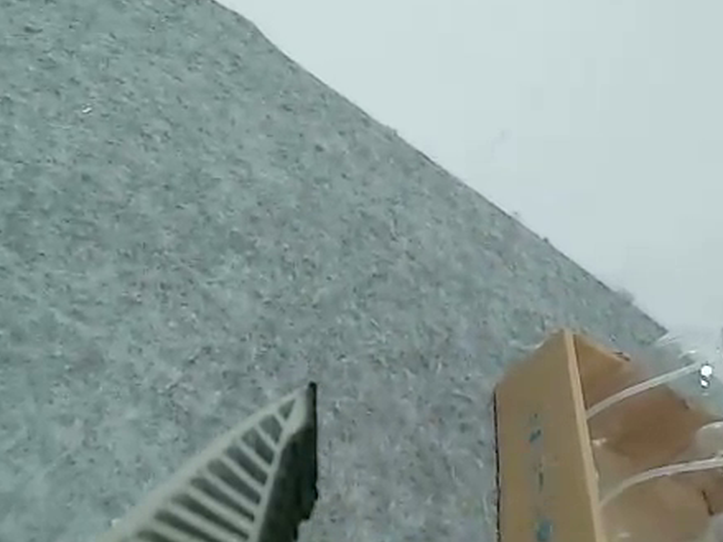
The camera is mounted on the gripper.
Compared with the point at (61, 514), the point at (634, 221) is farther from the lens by 28.3cm.
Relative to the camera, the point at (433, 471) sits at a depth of 25.8cm.
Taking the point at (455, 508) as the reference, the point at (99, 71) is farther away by 6.8cm.
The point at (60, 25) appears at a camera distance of 33.0cm.
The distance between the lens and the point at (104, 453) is 20.8cm.
